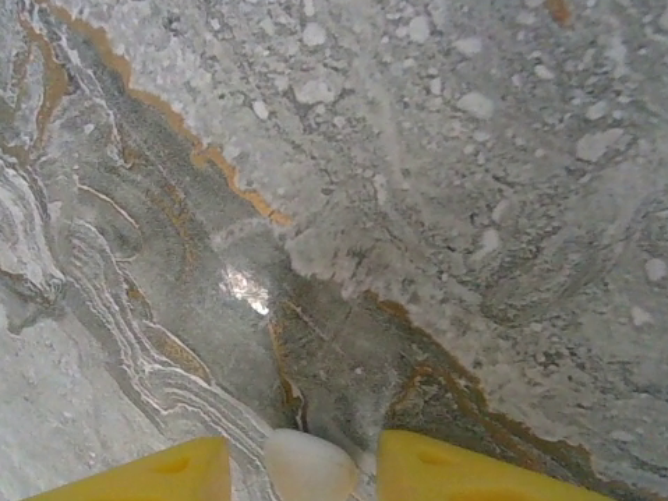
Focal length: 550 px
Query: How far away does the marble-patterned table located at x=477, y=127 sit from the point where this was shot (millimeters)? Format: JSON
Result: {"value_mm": 75}
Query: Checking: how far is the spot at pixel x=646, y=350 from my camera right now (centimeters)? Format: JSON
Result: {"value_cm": 7.7}
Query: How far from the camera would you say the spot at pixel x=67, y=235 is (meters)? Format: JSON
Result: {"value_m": 0.102}
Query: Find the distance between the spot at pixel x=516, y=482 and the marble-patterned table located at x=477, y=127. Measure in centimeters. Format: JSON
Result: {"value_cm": 4.7}
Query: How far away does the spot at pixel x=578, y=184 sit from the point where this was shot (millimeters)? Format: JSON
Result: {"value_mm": 73}
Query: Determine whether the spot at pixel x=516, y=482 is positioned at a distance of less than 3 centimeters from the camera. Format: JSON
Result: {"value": false}
